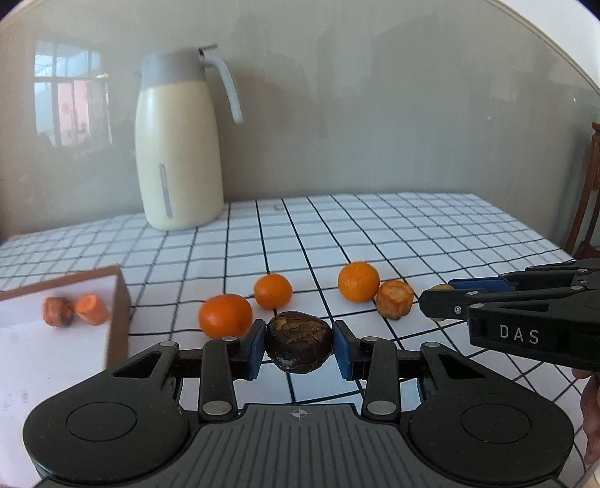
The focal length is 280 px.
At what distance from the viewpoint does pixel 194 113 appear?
1.086 ft

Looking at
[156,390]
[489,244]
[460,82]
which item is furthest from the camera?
[460,82]

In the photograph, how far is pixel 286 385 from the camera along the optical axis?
18.5 cm

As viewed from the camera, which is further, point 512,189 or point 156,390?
point 512,189

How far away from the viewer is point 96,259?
1.057 feet

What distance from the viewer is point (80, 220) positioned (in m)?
0.46

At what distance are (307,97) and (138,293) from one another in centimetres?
41.8

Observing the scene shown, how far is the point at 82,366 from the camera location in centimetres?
17.2

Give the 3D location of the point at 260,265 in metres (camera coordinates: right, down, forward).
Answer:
(-0.045, 0.007, 0.318)

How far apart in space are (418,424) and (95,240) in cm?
48.7

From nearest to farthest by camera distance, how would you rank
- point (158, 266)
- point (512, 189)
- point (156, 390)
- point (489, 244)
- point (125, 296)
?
point (156, 390)
point (125, 296)
point (158, 266)
point (489, 244)
point (512, 189)

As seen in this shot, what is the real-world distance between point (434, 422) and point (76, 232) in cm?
57.1

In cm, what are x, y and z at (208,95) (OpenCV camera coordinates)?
(-13.3, -23.8, 34.2)

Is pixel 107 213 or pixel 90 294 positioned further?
pixel 107 213

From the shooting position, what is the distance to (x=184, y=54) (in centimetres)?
28.3

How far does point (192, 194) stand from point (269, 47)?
11.61 inches

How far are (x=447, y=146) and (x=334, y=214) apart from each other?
13.51 inches

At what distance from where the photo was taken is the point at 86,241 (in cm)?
36.6

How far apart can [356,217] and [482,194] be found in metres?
0.45

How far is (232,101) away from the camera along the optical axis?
1.121 feet

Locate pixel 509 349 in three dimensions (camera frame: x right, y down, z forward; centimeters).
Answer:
(8.8, 3.8, 8.9)

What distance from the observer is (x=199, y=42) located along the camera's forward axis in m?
0.35

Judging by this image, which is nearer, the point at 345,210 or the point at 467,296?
the point at 467,296
